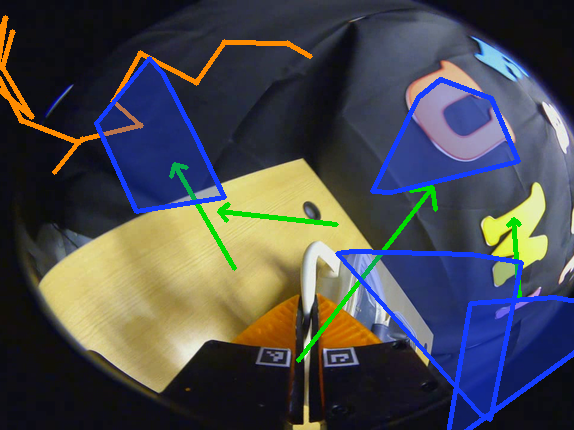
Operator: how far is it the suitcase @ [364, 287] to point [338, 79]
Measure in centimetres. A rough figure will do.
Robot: 53
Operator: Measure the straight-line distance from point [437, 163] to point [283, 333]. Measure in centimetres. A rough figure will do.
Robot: 49
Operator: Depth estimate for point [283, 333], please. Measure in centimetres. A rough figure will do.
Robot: 9
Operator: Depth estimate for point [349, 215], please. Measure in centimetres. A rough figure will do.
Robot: 51
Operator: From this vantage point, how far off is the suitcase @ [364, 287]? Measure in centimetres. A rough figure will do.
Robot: 26
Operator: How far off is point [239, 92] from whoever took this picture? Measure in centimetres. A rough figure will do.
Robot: 38
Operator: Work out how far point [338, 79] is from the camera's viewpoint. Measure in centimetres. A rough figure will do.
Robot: 35
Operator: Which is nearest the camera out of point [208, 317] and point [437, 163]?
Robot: point [208, 317]
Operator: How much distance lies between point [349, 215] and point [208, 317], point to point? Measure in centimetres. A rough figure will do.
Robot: 45
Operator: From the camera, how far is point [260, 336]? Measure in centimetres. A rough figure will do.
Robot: 8
